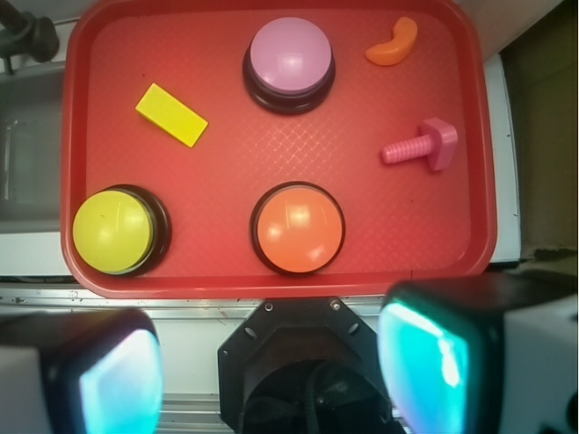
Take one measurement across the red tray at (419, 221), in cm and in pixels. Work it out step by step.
Real size ≈ 41.1 cm
Edge pixels: (62, 149), (490, 149)
Size in the image = 490 - 62 = 428 px
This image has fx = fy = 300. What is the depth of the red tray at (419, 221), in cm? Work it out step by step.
Distance from the camera = focal length * real size / size in the image = 300 * 41.1 / 428 = 28.8 cm
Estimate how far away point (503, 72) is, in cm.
30.1
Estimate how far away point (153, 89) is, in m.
0.264
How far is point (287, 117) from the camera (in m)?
0.289
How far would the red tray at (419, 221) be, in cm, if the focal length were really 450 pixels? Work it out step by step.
Distance from the camera = focal length * real size / size in the image = 450 * 41.1 / 428 = 43.2 cm
